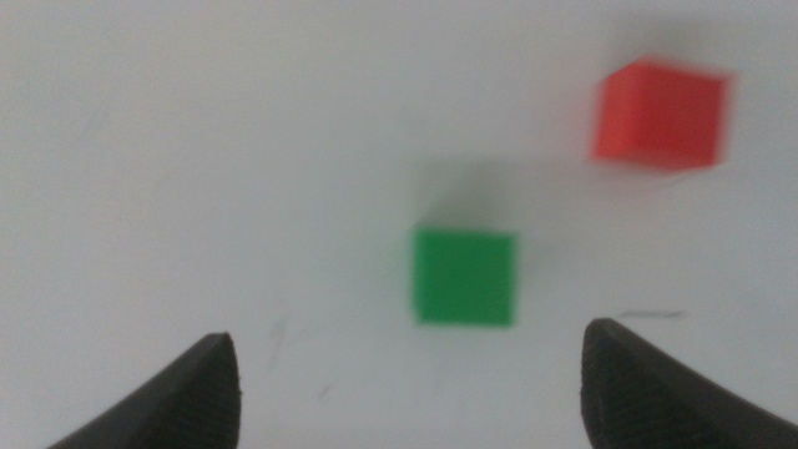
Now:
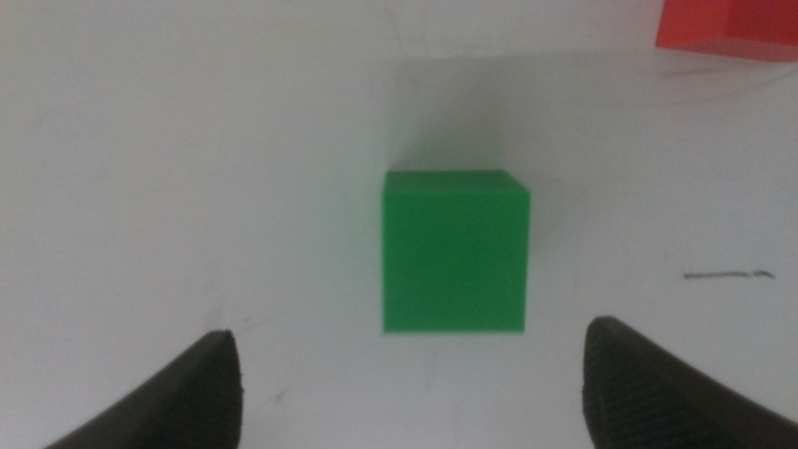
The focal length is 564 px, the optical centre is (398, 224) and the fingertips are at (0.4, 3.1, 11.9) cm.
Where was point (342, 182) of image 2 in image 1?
[381, 232]
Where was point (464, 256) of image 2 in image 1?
[473, 271]
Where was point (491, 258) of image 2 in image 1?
[491, 273]
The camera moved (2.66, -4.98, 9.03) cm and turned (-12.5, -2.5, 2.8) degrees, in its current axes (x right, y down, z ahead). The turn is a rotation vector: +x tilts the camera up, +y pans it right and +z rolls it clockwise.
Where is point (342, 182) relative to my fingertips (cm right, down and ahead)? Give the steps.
Match in image 1: (381, 232)
Lens distortion: small
With the camera's turn undone = (381, 232) rotated by (12.5, 2.5, -2.8) degrees = (403, 108)
Parallax in y = 108 - 182 = -74 px
Pixels from centre = 108 - 224 = -116 px
Depth = (focal length · move down - pixels from centre · move ahead) / parallax = (564 · (-4.98) - (-116) · 9.03) / (-74) = (-2808.72 - (-1047.48)) / (-74) = -1761.24 / (-74) = 23.8 cm
Right of the camera = (x - centre x) · depth / focal length = (342 - 398) · 23.8 / 564 = -2.4 cm
Down from the camera = (y - centre y) · depth / focal length = (182 - 224) · 23.8 / 564 = -1.8 cm
From the fingertips = (right, down, depth) - fingertips = (-2.4, -1.8, 23.8) - (0.4, 3.1, 11.9) = (-2.8, -4.9, 11.9) cm
Would closing now pinch that exact spot? no
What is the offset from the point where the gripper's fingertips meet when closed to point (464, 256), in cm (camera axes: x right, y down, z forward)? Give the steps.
Match in image 1: (473, 271)
Lens distortion: small
With the camera's turn undone = (473, 271) rotated by (12.5, 2.5, -2.8) degrees = (498, 143)
Parallax in y = 143 - 256 = -113 px
Pixels from centre = 143 - 224 = -81 px
Depth = (focal length · move down - pixels from centre · move ahead) / parallax = (564 · (-4.98) - (-81) · 9.03) / (-113) = (-2808.72 - (-731.43)) / (-113) = -2077.29 / (-113) = 18.4 cm
Right of the camera = (x - centre x) · depth / focal length = (464 - 398) · 18.4 / 564 = 2.2 cm
Down from the camera = (y - centre y) · depth / focal length = (256 - 224) · 18.4 / 564 = 1.0 cm
From the fingertips = (right, down, depth) - fingertips = (2.2, 1.0, 18.4) - (0.4, 3.1, 11.9) = (1.8, -2.1, 6.5) cm
Would closing now pinch that exact spot? no
